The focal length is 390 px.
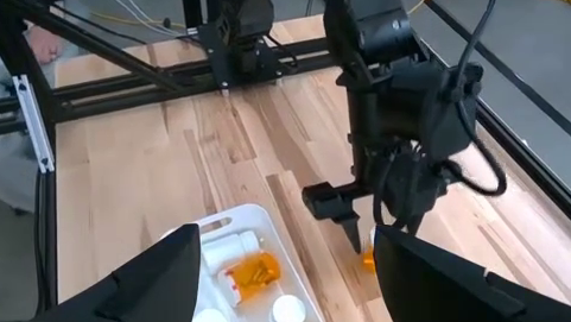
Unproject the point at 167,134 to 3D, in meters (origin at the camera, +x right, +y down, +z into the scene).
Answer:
(-0.206, -0.046, 0.661)

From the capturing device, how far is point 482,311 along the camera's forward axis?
6.5 cm

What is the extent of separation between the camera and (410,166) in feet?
1.32

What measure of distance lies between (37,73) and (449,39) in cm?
248.3

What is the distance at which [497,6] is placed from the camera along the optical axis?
2.81 metres

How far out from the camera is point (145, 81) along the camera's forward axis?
0.72 metres

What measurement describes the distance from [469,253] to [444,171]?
210 millimetres

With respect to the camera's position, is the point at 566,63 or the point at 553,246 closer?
the point at 553,246

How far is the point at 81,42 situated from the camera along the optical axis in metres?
0.57

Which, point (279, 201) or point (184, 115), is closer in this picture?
point (279, 201)

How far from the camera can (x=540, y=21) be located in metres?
2.71

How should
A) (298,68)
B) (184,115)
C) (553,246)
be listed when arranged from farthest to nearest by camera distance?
(298,68) > (184,115) > (553,246)

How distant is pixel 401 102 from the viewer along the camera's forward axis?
14.64 inches

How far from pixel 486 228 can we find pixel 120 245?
20.90 inches

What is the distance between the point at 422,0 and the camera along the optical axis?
268.1cm

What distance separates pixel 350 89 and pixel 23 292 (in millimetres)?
1469

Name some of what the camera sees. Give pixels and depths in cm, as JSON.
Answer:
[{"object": "basket", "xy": [274, 276], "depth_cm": 49.3}]

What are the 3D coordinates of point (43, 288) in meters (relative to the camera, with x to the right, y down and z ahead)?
(-0.317, 0.166, 0.471)
